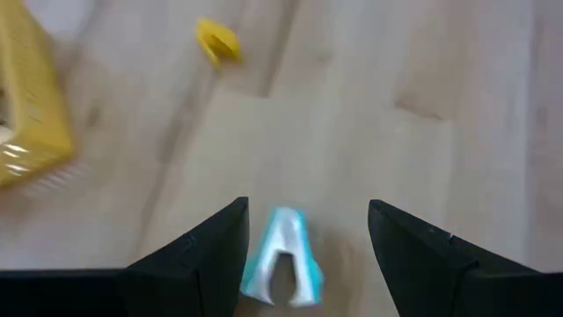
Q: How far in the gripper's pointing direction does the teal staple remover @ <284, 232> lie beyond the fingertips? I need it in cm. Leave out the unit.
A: 6.7
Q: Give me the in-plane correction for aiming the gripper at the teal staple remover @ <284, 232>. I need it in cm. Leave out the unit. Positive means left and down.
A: [+1.0, +5.5]
